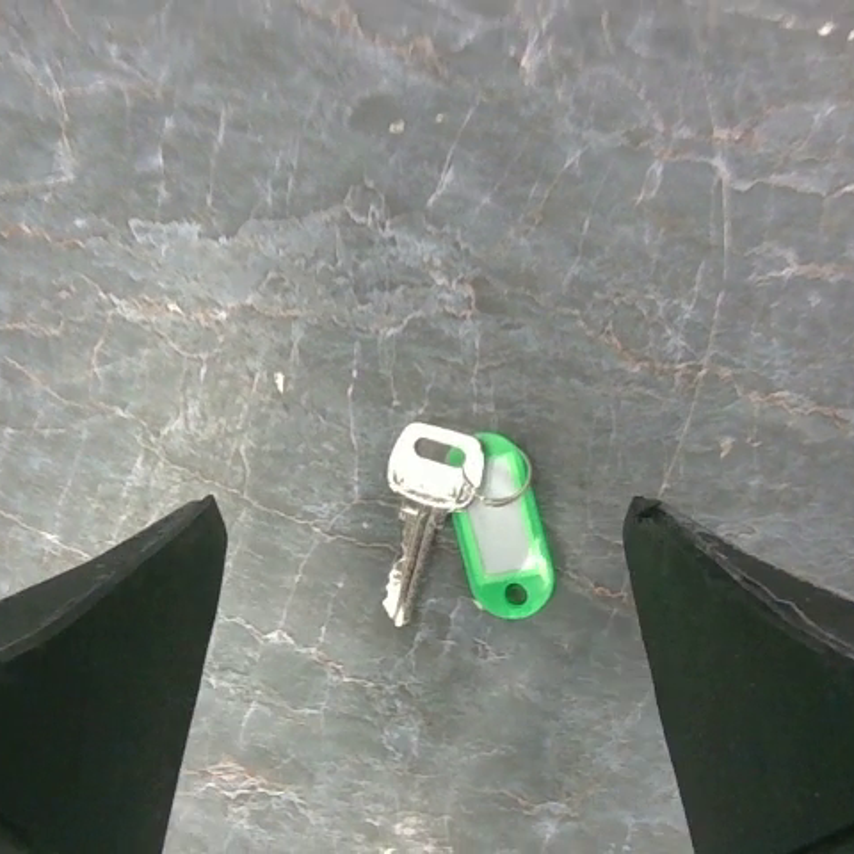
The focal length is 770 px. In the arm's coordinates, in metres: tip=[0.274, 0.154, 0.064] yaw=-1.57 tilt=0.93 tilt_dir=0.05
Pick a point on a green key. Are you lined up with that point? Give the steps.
Green key: at (500, 534)
Where the gripper would land if it went straight down: (439, 501)
Gap right in the image ~ 0.016 m
Gap up in the image ~ -0.008 m
Image right, in the arm's axes = (cos(yaw), sin(yaw)) = (cos(-1.57), sin(-1.57)) = (0.001, -1.000)
Image up, in the arm's axes = (-sin(yaw), cos(yaw)) = (1.000, 0.001)
Move = gap right * image right + gap up * image up = 0.016 * (0.001, -1.000) + (-0.008) * (1.000, 0.001) = (-0.008, -0.016) m
Goal = tip + move = (0.274, 0.154) + (-0.008, -0.016) = (0.266, 0.138) m
Length of the move = sqrt((-0.008)**2 + (-0.016)**2) = 0.018 m
Lined up (within 0.02 m)? 0.018 < 0.02, so yes
